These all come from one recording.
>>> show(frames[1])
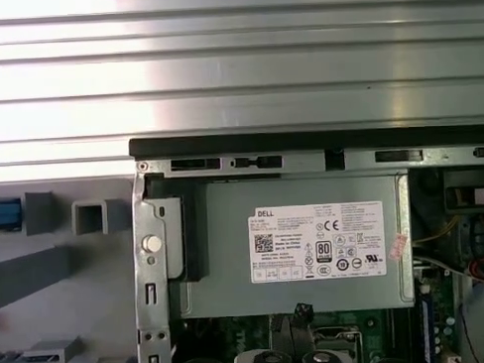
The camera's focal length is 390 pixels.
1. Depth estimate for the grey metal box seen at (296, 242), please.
0.221 metres
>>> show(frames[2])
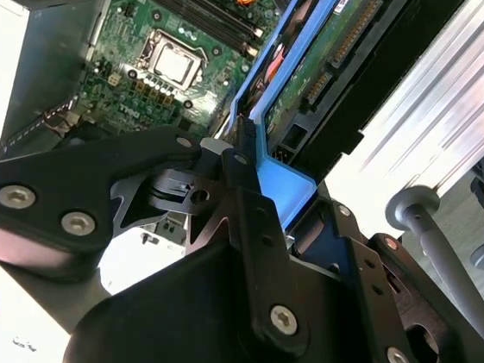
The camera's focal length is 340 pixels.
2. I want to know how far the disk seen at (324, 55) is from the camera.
0.126 metres
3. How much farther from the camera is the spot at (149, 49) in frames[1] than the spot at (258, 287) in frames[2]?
0.320 metres
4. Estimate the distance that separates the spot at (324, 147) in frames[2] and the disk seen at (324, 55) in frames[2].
0.035 metres
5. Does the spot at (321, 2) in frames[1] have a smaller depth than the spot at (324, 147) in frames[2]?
no
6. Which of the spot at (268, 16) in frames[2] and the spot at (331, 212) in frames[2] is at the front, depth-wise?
the spot at (331, 212) in frames[2]
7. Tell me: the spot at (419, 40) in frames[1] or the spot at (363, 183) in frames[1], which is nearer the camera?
the spot at (363, 183) in frames[1]
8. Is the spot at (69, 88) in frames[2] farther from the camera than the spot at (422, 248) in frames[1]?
yes
